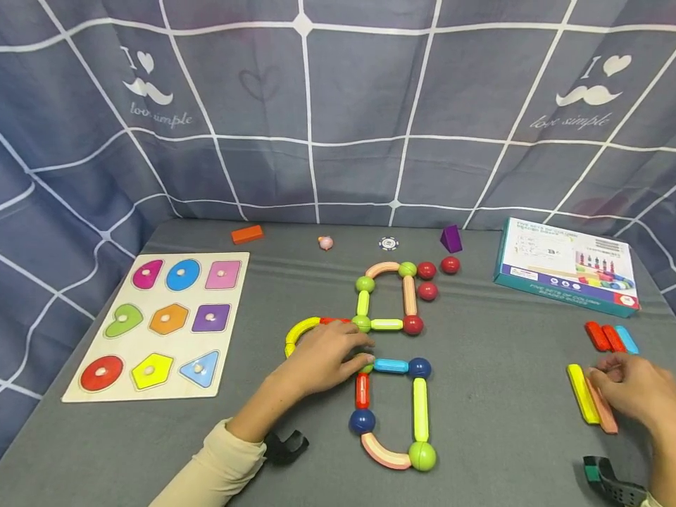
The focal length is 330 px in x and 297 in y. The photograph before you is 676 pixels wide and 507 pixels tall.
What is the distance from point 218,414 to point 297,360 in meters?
0.166

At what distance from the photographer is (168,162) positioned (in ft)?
1.950

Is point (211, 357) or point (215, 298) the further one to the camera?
point (215, 298)

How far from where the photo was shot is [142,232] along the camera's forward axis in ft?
2.342

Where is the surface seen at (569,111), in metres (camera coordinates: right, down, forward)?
(0.337, -0.229, 0.453)

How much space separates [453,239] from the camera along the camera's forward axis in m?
0.639

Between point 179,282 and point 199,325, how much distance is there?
4.45 inches

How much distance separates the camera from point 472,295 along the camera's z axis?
1.893 ft

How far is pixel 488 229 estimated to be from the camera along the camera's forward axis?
0.685 m

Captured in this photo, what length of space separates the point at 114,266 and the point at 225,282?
21.5 cm

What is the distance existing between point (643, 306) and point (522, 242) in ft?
0.768

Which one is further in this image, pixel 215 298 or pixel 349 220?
pixel 349 220

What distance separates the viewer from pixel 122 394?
49.4 cm

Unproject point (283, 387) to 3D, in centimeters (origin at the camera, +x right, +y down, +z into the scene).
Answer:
(-6.4, 17.8, 39.3)

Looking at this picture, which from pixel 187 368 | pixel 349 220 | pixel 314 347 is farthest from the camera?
pixel 349 220

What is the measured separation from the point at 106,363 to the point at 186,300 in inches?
5.82

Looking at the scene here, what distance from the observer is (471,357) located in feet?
1.654

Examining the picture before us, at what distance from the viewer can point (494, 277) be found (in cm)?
59.3

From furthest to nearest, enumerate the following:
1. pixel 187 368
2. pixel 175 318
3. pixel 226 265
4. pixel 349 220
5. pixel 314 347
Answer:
pixel 349 220 → pixel 226 265 → pixel 175 318 → pixel 187 368 → pixel 314 347

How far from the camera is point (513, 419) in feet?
1.451

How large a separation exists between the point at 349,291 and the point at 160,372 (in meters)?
0.326

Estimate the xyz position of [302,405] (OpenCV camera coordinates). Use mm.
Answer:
(-50, 242, 470)

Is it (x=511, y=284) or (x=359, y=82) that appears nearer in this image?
(x=359, y=82)
